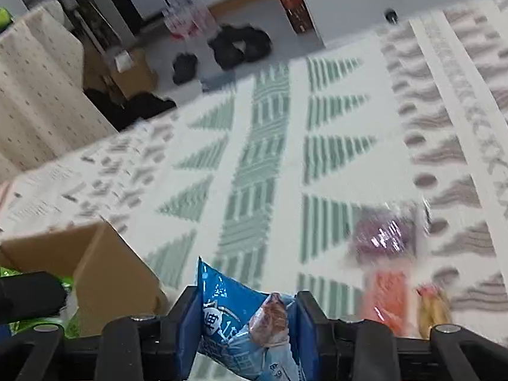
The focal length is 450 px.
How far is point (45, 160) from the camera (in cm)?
98.1
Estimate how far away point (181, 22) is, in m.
2.482
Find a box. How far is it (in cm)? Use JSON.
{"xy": [135, 79], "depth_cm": 208.1}
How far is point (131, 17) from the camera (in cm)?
322.2
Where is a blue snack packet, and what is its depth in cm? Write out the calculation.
Pixel: (248, 327)
Edges: (237, 374), (271, 293)
Span in pixels = sqrt((271 - 237)^2 + (374 - 293)^2) = 88 px
Actual span ≈ 2.7 cm
Depth = focal length * actual span / span in pixels = 450 * 2.7 / 88 = 13.8 cm
